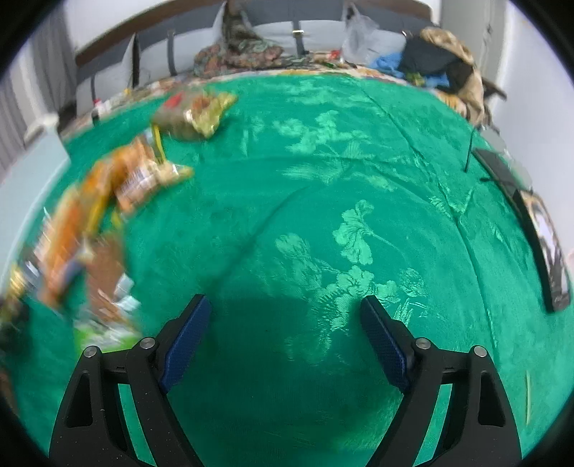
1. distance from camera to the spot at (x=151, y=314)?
11.6 centimeters
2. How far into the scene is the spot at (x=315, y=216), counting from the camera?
15.5 centimeters
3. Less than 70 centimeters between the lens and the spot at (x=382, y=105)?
Yep
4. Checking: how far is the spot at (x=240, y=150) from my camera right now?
20.9 centimeters
